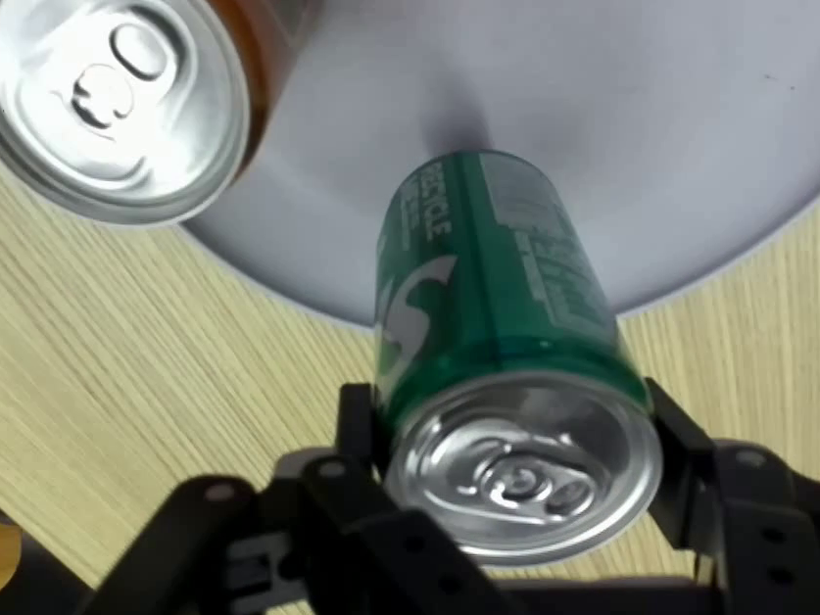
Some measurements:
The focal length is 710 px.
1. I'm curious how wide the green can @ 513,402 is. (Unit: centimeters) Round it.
5 centimeters.
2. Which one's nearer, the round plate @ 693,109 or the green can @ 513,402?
The green can.
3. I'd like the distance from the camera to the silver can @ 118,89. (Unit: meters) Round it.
0.13 meters.
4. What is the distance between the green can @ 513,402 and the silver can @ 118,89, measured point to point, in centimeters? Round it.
9 centimeters.
